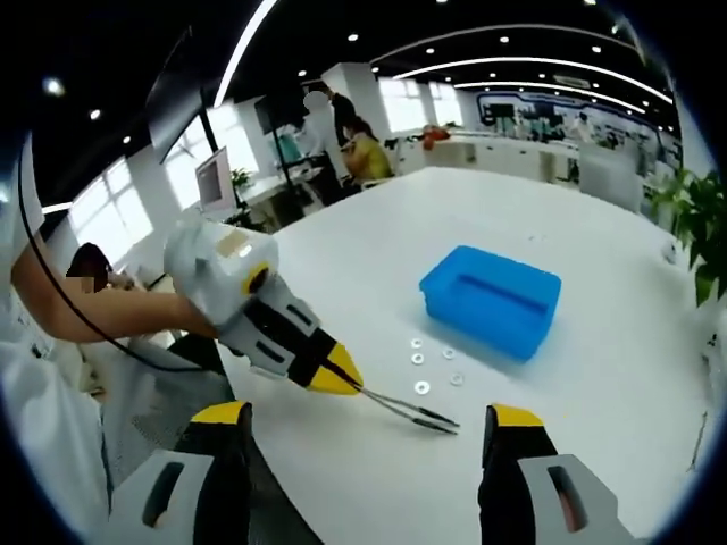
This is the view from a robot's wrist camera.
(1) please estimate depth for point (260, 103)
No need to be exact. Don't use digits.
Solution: One hundred thirty-seven centimetres.
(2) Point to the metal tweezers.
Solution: (424, 413)
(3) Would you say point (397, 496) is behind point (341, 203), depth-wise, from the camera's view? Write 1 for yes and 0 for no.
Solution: 0
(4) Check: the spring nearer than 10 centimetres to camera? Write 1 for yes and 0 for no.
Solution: Not in view.
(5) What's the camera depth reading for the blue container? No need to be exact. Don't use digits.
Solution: Thirty-two centimetres.
